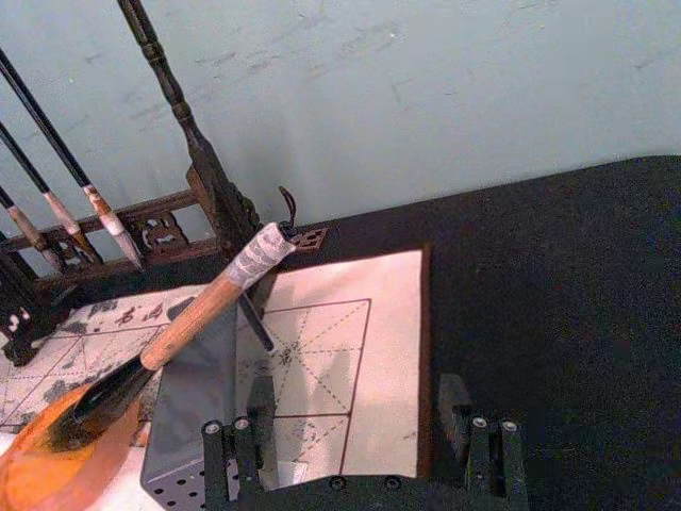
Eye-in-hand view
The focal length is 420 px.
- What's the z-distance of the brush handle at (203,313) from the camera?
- 19.5 centimeters
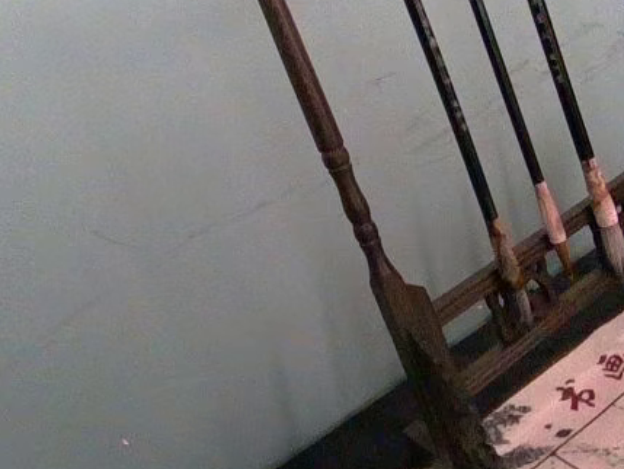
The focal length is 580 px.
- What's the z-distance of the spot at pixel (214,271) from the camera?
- 36.2 centimeters
